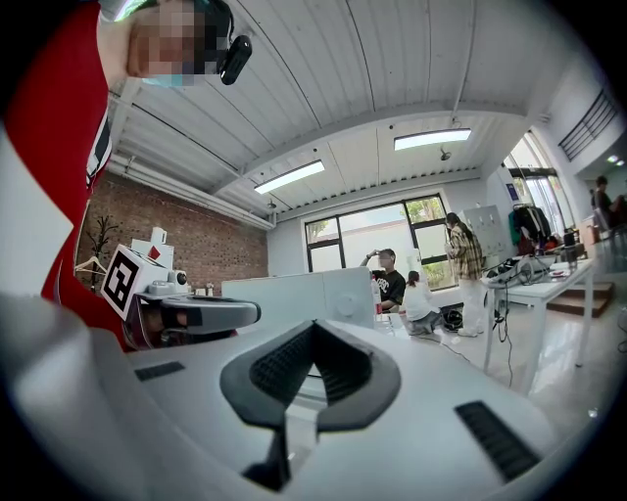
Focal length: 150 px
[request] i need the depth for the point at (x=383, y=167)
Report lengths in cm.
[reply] 245.1 cm
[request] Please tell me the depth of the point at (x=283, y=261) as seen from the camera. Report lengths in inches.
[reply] 152.5 in
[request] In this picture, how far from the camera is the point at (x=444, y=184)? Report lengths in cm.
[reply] 255.8 cm
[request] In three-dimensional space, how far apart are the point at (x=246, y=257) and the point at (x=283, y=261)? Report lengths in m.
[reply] 0.974 m
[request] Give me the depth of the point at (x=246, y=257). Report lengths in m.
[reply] 3.328 m
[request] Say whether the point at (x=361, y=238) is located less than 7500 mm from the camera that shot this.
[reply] Yes
